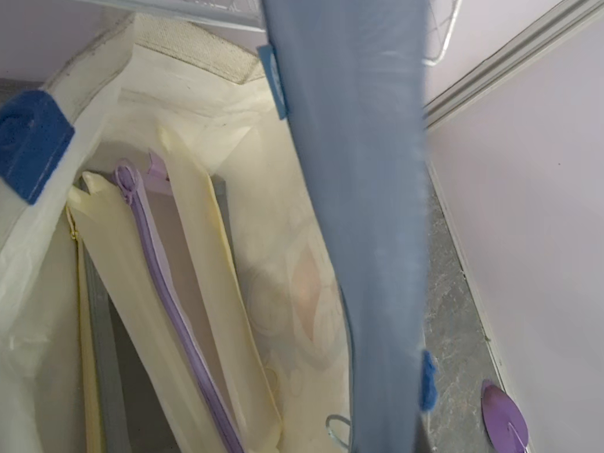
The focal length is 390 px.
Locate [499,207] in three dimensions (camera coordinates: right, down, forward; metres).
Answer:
(0.342, -0.030, 0.619)

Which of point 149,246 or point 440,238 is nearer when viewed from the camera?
point 149,246

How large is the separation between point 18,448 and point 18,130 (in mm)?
113

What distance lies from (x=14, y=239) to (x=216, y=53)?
0.410ft

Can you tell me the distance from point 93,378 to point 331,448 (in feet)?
0.553

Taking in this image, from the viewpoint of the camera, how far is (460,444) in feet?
1.723

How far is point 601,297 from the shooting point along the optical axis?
0.514m

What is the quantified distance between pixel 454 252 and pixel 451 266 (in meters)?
0.027

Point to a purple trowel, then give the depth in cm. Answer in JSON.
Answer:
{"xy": [507, 424], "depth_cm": 54.8}

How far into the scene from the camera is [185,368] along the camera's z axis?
0.914 ft

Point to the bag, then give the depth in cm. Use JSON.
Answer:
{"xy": [194, 62], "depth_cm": 23.7}

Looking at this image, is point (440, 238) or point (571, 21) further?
point (440, 238)

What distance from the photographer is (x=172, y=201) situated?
319mm

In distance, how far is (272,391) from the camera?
356 millimetres

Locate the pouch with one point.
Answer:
[356,165]

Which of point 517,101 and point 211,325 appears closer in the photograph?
point 211,325

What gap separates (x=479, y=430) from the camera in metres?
0.549

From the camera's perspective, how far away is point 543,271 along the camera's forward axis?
575 millimetres

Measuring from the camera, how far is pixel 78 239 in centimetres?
34.2

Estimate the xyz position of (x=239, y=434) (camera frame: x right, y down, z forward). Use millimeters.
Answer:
(-39, 134, 293)
